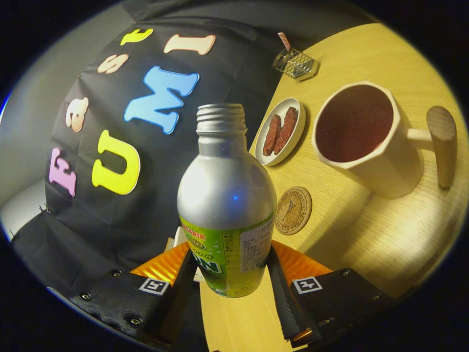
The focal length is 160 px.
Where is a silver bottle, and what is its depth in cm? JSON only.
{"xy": [226, 199], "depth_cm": 7.9}
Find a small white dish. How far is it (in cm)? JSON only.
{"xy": [291, 101], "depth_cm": 35.8}
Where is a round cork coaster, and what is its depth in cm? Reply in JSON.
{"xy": [293, 206], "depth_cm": 25.8}
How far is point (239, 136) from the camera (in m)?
0.085
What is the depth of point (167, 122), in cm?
62.8
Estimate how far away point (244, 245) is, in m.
0.089
